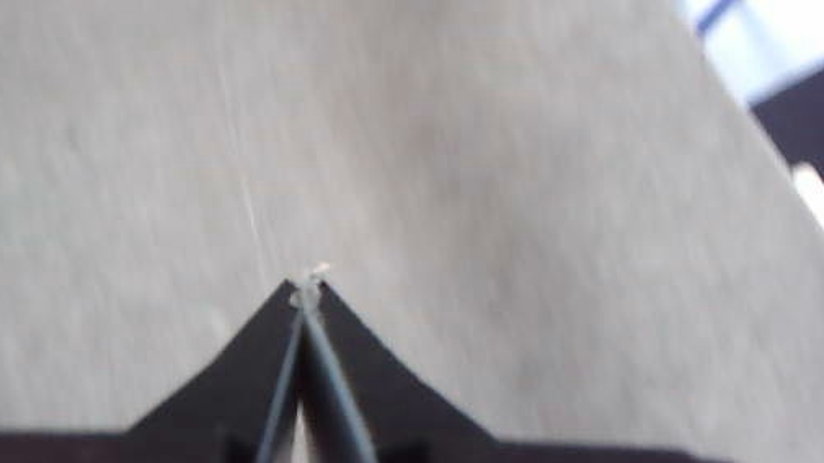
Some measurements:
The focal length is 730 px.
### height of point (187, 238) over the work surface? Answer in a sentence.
Relative to the work surface, the height of point (187, 238) is 0.0 centimeters.

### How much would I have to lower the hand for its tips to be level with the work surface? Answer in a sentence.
The fingertips are 25.7 centimeters off the work surface.

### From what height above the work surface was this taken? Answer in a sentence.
The lens's height over the work surface is 39.1 centimeters.

